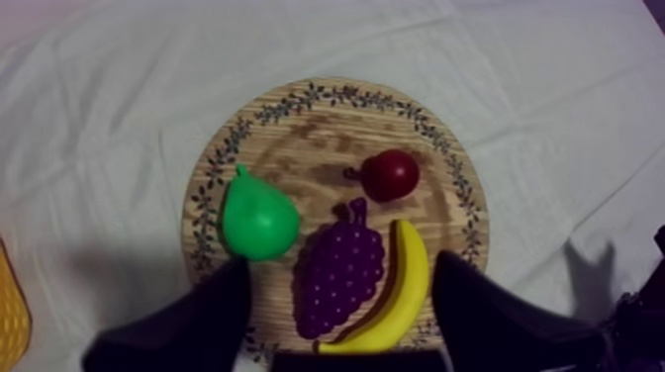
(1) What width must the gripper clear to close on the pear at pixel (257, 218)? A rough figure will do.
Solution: 0.07 m
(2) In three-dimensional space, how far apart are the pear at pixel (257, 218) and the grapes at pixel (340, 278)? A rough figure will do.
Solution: 0.09 m
